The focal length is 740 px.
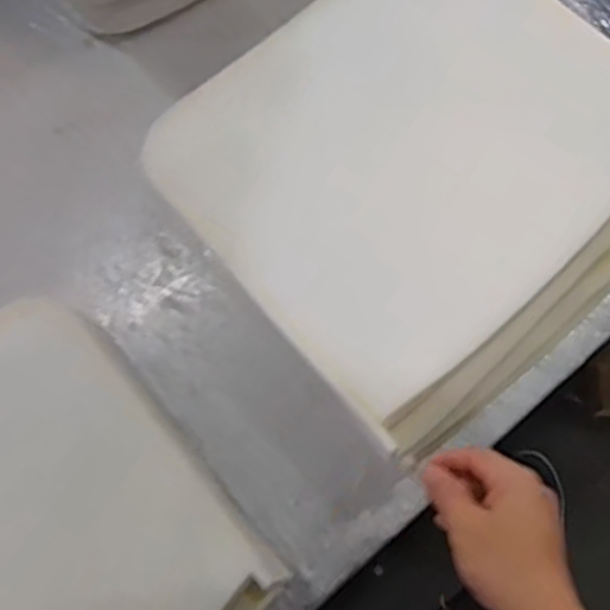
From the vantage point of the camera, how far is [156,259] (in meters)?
0.94

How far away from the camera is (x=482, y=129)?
2.595ft

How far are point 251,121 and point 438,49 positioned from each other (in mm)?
224

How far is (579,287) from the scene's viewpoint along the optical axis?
2.459ft

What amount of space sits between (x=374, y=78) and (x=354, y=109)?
0.136 ft

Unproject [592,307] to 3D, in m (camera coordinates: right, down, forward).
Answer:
(0.324, 0.005, 0.802)

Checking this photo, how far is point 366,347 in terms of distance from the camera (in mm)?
832

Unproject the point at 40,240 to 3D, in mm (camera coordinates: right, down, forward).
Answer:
(-321, -88, 986)

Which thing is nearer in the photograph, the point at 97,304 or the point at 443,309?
the point at 443,309

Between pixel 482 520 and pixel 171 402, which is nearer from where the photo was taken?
pixel 482 520

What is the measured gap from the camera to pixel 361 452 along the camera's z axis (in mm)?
831

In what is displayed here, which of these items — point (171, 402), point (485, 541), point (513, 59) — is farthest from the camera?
point (171, 402)

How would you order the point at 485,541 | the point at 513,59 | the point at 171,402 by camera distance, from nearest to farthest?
1. the point at 485,541
2. the point at 513,59
3. the point at 171,402

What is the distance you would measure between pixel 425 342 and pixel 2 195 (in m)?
0.57

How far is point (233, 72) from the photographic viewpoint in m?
0.80

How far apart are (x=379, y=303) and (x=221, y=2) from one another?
520 millimetres

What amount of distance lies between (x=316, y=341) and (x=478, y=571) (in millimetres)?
362

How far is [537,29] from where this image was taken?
0.74 m

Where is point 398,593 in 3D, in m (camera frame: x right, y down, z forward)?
(0.174, 0.497, 1.392)

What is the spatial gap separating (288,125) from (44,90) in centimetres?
39.3

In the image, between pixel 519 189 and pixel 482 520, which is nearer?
pixel 482 520

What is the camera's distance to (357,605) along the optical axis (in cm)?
142.4

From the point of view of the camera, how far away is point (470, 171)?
805mm
